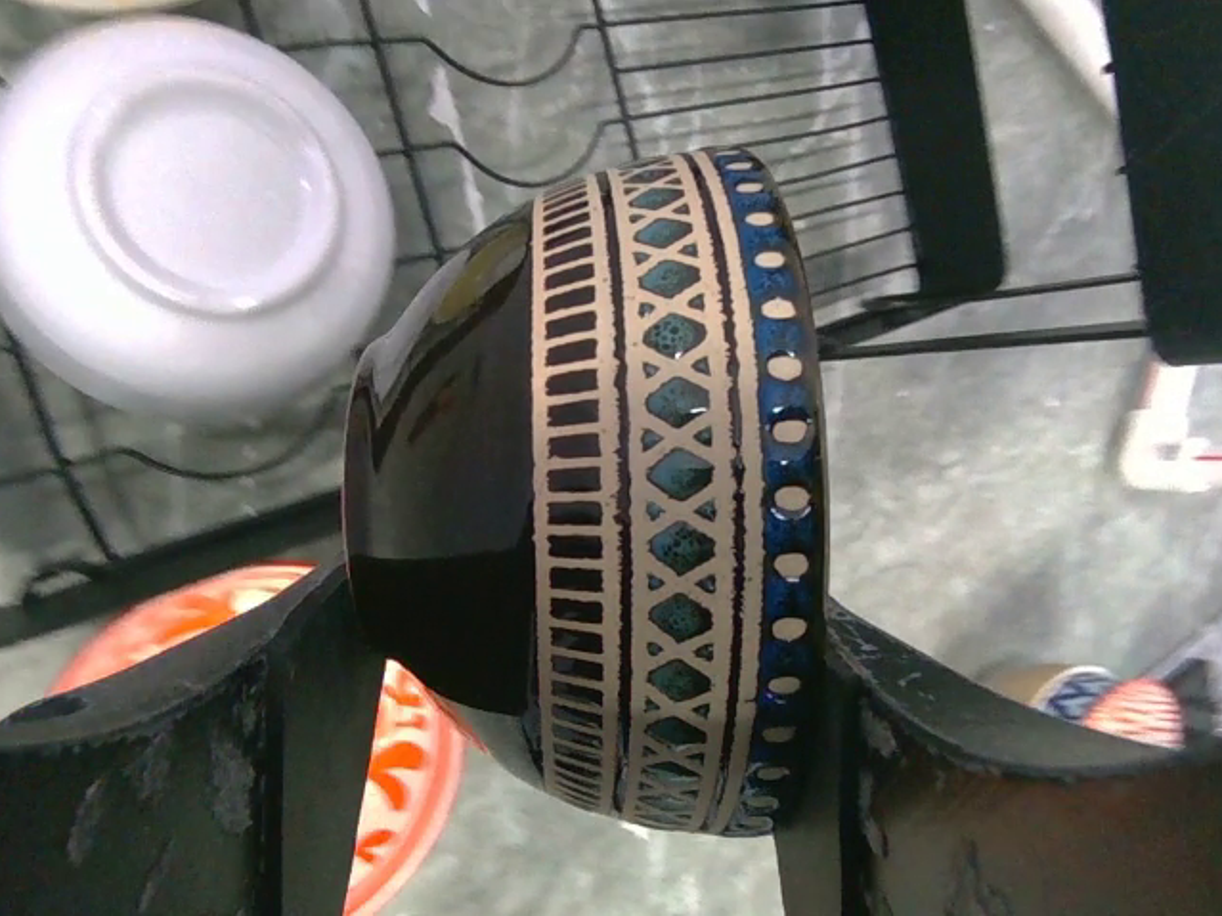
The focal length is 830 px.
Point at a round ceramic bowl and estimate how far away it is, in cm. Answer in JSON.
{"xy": [584, 429], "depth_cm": 9.3}
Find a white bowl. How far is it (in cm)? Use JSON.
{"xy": [184, 232], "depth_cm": 19.6}
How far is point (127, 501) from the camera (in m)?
0.260
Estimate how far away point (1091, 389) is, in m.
0.523
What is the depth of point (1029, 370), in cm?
49.1
